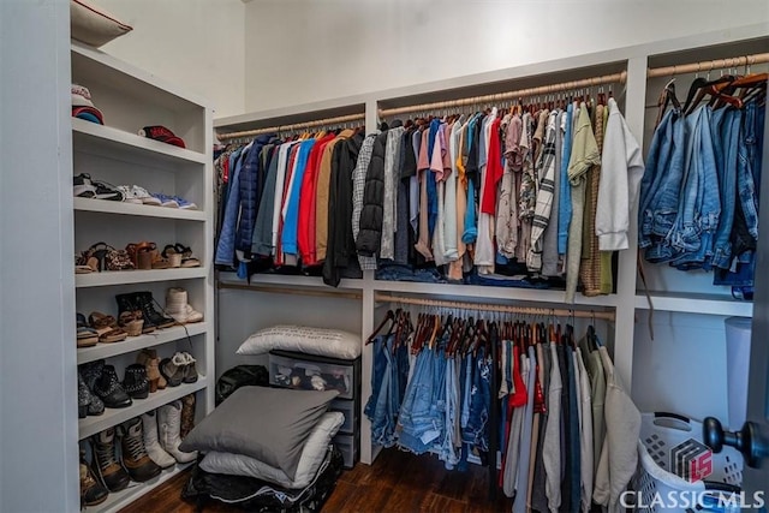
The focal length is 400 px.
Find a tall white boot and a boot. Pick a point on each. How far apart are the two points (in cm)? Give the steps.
Tall white boot: pixel (172, 431), depth ≈ 185.8 cm
Boot: pixel (136, 452), depth ≈ 173.7 cm
Offset in the image plane ≈ 9.9 cm
Depth offset = 185.8 − 173.7 = 12.1 cm
Distance = √(offset in the image plane² + depth offset²) = √(9.9² + 12.1²) = 15.6 cm
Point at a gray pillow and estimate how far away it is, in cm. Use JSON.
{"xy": [262, 425], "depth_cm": 161.2}
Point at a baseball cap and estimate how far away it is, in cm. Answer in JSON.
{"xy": [161, 135], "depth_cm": 174.9}
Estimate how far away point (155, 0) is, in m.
2.037
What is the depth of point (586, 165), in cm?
139.4
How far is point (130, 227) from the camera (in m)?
1.925
